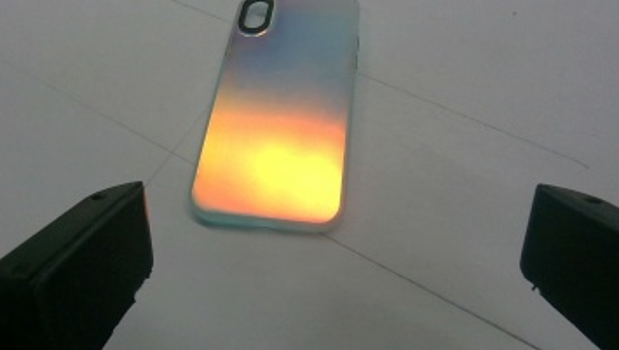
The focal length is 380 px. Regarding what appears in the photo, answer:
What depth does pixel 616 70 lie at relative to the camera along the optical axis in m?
0.212

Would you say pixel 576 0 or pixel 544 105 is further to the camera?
pixel 576 0

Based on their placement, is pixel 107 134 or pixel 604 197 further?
pixel 107 134

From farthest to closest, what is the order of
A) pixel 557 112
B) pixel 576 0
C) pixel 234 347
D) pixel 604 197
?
pixel 576 0, pixel 557 112, pixel 604 197, pixel 234 347

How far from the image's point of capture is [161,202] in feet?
0.623

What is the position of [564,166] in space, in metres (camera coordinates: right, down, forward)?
(0.126, -0.004, 0.189)

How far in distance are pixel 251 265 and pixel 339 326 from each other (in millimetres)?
47

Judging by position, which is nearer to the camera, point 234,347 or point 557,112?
point 234,347

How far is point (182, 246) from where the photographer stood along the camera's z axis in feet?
0.591

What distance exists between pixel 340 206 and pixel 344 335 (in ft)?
0.187

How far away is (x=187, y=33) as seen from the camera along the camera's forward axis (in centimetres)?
23.7

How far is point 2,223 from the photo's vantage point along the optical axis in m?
0.188

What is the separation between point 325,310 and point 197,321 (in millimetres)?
56

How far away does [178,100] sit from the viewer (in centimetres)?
21.5

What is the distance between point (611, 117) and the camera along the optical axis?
200 mm

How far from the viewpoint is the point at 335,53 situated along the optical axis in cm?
22.2

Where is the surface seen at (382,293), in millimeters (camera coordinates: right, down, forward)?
(32, 52, 168)

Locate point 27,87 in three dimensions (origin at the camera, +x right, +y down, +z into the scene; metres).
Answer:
(-0.171, -0.053, 0.224)

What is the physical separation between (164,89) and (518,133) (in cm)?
19.6

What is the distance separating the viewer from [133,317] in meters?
0.167

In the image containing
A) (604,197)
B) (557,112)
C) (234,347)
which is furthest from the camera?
(557,112)

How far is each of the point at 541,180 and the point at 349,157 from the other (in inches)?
3.69

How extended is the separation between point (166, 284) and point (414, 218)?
0.393 ft
